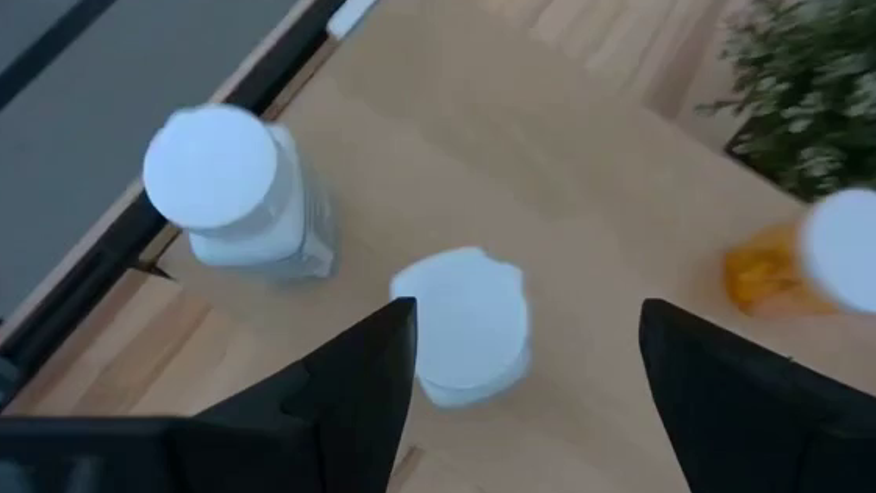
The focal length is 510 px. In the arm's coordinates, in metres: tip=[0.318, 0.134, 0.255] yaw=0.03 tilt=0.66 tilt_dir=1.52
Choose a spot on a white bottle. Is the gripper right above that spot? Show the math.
White bottle: at (461, 325)
Where the gripper would land: (518, 345)
Error right in the image ≈ -0.017 m
Error up in the image ≈ 0.006 m
Image right, in the arm's axes = (cos(yaw), sin(yaw)) = (cos(0.03), sin(0.03)) = (1.000, 0.030)
Image up, in the arm's axes = (-sin(yaw), cos(yaw)) = (-0.030, 1.000)
Move = error right × image right + error up × image up = -0.017 × (1.000, 0.030) + 0.006 × (-0.030, 1.000) = (-0.017, 0.005) m
Target = tip + move = (0.318, 0.134) + (-0.017, 0.005) = (0.301, 0.139) m
Length of the move = √((-0.017)² + 0.005²) = 0.018 m
Lined up (within 0.02 m)? 0.018 < 0.02, so yes
